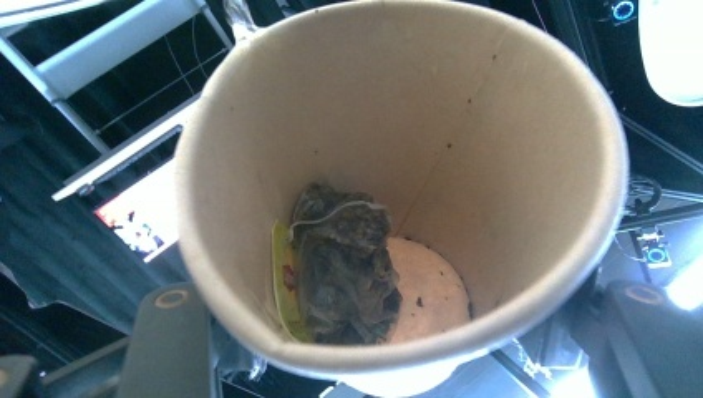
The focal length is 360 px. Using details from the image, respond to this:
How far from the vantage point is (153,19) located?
1.36 m

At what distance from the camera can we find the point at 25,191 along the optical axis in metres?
1.61

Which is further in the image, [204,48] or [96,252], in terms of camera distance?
[96,252]

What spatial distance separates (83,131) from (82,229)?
1.775ft

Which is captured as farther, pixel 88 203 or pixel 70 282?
pixel 70 282

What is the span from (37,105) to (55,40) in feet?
0.93

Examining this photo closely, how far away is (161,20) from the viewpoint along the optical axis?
54.09 inches

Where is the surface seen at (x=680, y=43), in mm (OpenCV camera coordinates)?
(247, -116, 269)

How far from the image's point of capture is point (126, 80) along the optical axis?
5.082ft

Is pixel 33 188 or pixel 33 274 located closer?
pixel 33 188

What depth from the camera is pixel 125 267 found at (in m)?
1.85

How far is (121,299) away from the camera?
1.92m

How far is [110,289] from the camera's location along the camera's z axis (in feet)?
6.17

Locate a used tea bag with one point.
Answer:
[345, 266]

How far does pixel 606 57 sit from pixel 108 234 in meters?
2.26

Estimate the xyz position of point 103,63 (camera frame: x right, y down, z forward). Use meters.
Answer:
(-0.941, -0.514, 1.361)

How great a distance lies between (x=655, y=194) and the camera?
38.92 inches

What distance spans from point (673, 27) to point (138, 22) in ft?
5.22
